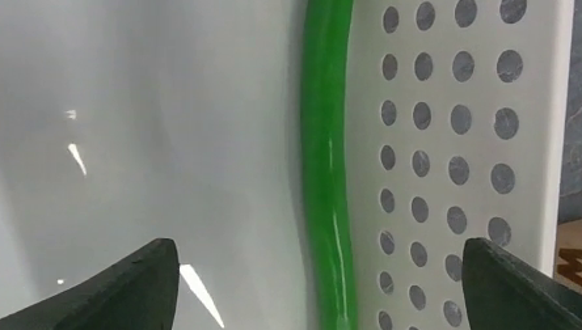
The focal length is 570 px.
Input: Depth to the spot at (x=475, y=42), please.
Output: 15.5 centimetres
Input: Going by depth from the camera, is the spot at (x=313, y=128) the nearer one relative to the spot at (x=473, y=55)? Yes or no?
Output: No
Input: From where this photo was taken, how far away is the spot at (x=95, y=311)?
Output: 9.6 centimetres
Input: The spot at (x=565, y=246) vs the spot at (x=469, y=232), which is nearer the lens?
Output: The spot at (x=469, y=232)
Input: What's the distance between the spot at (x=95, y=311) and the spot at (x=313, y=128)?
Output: 10.8 centimetres
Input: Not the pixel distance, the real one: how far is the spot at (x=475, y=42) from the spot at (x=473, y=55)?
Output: 0.4 centimetres
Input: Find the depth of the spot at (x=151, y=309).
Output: 12.5 centimetres
